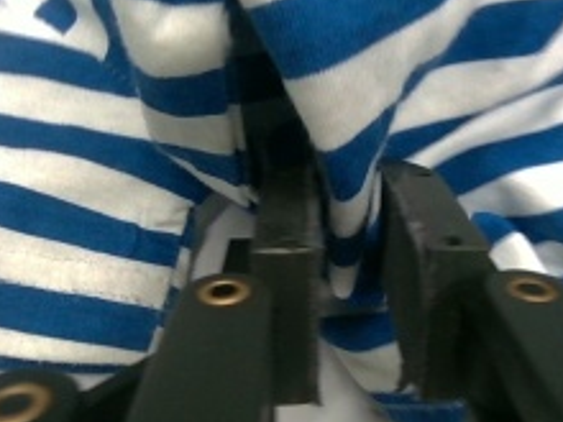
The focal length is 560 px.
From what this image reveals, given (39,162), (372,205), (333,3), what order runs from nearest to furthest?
(333,3), (372,205), (39,162)

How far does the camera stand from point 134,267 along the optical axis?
116 millimetres

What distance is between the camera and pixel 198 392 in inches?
2.31

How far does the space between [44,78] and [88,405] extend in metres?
0.090

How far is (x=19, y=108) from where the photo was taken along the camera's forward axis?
130 mm

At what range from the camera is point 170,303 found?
114mm

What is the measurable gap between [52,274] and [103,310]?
1.3 cm

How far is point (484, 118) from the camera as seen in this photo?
4.28 inches

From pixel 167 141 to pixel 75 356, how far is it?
4.8 cm

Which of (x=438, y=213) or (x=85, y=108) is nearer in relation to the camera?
(x=438, y=213)

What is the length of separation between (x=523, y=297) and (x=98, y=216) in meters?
0.085

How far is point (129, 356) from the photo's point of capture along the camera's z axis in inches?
4.29

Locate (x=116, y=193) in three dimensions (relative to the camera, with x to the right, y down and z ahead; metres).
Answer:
(-0.035, -0.004, 0.122)

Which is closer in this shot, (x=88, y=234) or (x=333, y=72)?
(x=333, y=72)

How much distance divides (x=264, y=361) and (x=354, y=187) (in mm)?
35

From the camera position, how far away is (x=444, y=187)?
0.311 feet

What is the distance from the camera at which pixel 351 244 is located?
3.84 inches

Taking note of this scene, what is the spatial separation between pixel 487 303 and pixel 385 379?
4.2 cm

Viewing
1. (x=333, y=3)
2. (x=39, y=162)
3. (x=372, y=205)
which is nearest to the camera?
(x=333, y=3)

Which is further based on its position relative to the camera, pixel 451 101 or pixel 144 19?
pixel 451 101

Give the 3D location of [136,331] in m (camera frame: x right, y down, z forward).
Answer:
(-0.028, 0.024, 0.110)

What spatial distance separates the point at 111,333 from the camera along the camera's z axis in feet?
0.359

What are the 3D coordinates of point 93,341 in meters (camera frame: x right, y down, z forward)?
(-0.036, 0.025, 0.109)
